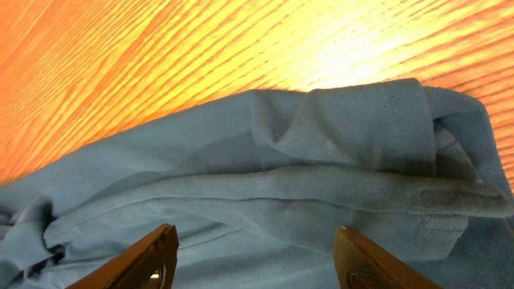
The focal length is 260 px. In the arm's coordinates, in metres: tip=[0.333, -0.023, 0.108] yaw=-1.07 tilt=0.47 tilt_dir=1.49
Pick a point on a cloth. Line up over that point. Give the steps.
Cloth: at (270, 167)
Where the gripper would land: (308, 172)
Error right in the image ≈ -0.033 m
Error up in the image ≈ -0.004 m
Image right, in the arm's axes = (cos(yaw), sin(yaw)) = (cos(-1.07), sin(-1.07)) = (0.480, -0.877)
Image up, in the arm's axes = (-sin(yaw), cos(yaw)) = (0.877, 0.480)
Move = error right × image right + error up × image up = -0.033 × (0.480, -0.877) + (-0.004) × (0.877, 0.480) = (-0.019, 0.027) m
New position = tip + move = (0.333, -0.023) + (-0.019, 0.027) = (0.314, 0.004) m
Distance to move = √((-0.019)² + 0.027²) = 0.033 m
Lined up before the move (within 0.02 m)? 0.033 ≥ 0.02, so no
